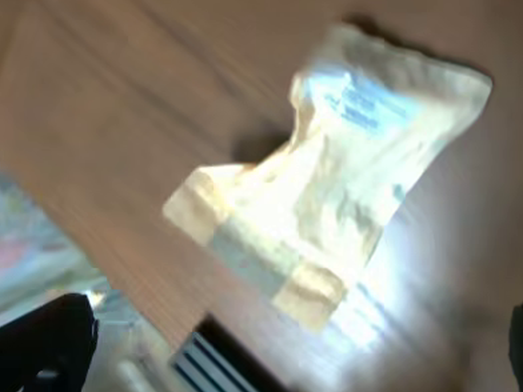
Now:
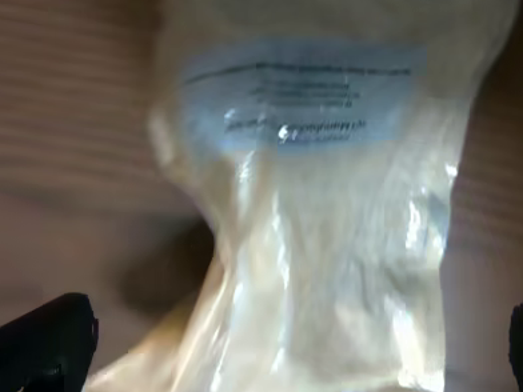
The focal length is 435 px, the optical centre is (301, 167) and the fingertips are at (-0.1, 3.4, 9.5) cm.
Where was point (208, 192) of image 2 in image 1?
[299, 115]
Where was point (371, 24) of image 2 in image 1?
[401, 86]
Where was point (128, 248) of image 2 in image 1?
[249, 129]
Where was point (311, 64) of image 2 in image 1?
[366, 89]
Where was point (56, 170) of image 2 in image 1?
[242, 77]
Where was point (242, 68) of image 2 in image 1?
[341, 75]
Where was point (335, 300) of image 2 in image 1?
[325, 202]
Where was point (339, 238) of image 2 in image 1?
[342, 172]
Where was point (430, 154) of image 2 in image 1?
[407, 163]
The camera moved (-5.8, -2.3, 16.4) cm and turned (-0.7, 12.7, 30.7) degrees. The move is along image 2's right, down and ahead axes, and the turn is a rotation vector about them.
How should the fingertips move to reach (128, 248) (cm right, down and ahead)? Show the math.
Same point in image 1: (249, 129)
Lens distortion: small
Without the rotation = (249, 129) rotated by (0.7, -12.7, -30.7) degrees = (137, 182)
Parallax in y = 182 - 248 = -66 px
Pixels from centre = 182 - 167 = 15 px
Depth = (focal length · move down - pixels from centre · move ahead) / parallax = (435 · (-2.3) - 15 · 16.4) / (-66) = (-1000.5 - 246) / (-66) = -1246.5 / (-66) = 18.9 cm
Right of the camera = (x - centre x) · depth / focal length = (128 - 301) · 18.9 / 435 = -7.5 cm
Down from the camera = (y - centre y) · depth / focal length = (248 - 167) · 18.9 / 435 = 3.5 cm
Offset = (right, down, depth) - fingertips = (-7.5, 3.5, 18.9) - (-0.1, 3.4, 9.5) = (-7.4, 0.1, 9.4) cm
Between the fingers? no
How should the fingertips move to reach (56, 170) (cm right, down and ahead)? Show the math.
Same point in image 1: (242, 77)
Lens distortion: small
Without the rotation = (242, 77) rotated by (0.7, -12.7, -30.7) degrees = (100, 138)
Parallax in x = 100 - 56 = 44 px
Pixels from centre = 100 - 301 = -201 px
Depth = (focal length · move right - pixels from centre · move ahead) / parallax = (435 · (-5.8) - (-201) · 16.4) / 44 = (-2523 - (-3296.4)) / 44 = 773.4 / 44 = 17.6 cm
Right of the camera = (x - centre x) · depth / focal length = (56 - 301) · 17.6 / 435 = -9.9 cm
Down from the camera = (y - centre y) · depth / focal length = (170 - 167) · 17.6 / 435 = 0.1 cm
Offset = (right, down, depth) - fingertips = (-9.9, 0.1, 17.6) - (-0.1, 3.4, 9.5) = (-9.8, -3.3, 8.1) cm
Between the fingers? no
